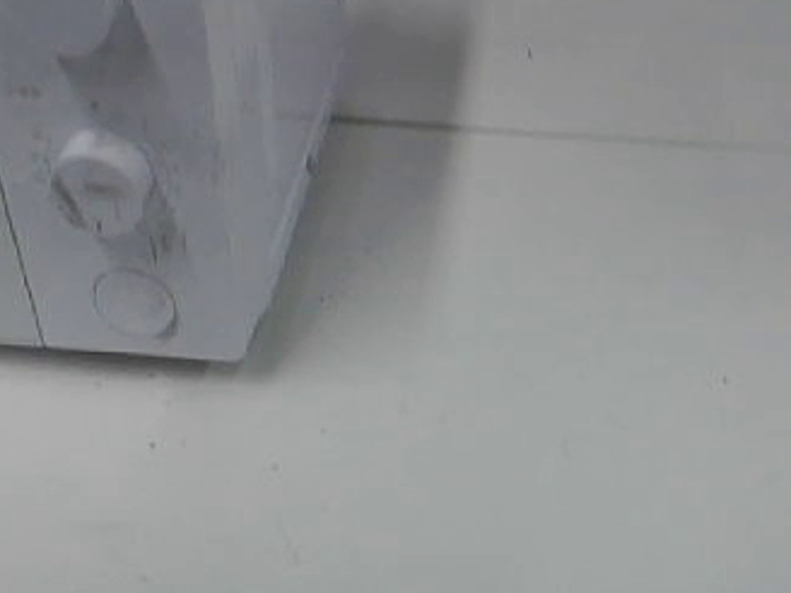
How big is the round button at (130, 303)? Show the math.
True size ~ 3.6 cm
Endpoints: (95, 303), (174, 303)
Size in the image = 174 - 95 = 79 px
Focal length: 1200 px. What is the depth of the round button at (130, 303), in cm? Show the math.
Depth = focal length * true size / size in the image = 1200 * 3.6 / 79 = 54.7 cm
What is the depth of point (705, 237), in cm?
65.9
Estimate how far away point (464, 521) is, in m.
0.51
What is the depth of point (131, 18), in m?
0.43
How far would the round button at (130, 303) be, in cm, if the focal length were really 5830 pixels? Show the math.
Depth = focal length * true size / size in the image = 5830 * 3.6 / 79 = 265.7 cm
